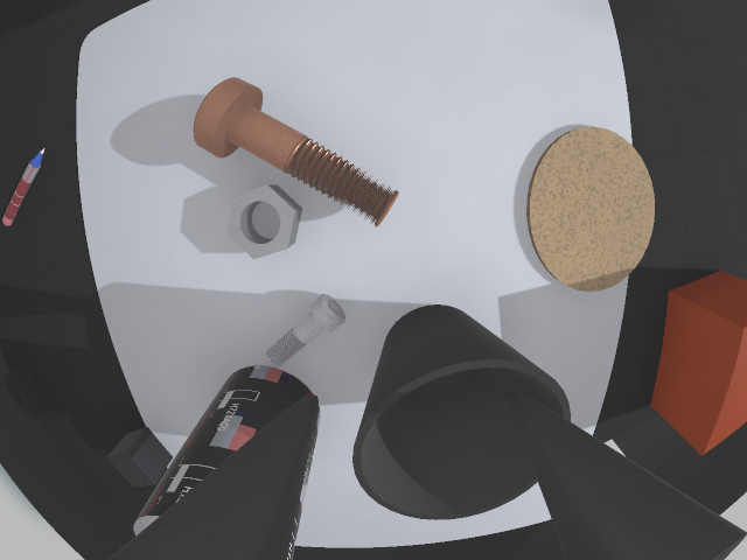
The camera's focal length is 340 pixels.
measured fingertip distance to the box at column 704, row 361 (cm): 21.6
the nut at column 245, row 225 forward distance from tips along the gripper's pointing direction (cm): 7.3
TCP correction for the pen at column 22, row 188 (cm; count right and down as positive): (-28.1, -9.0)
horizontal and vertical gripper correction for the cup at column 447, row 419 (cm; count right and down as positive): (+2.8, +5.7)
forward reach from fingertips to the block at column 140, row 457 (cm): 5.3
the bolt at column 307, row 329 left-right offset from the fingertips (cm; positive means right): -4.7
the bolt at column 283, row 147 left/right from fingers (cm; use signs: + is right): -5.2
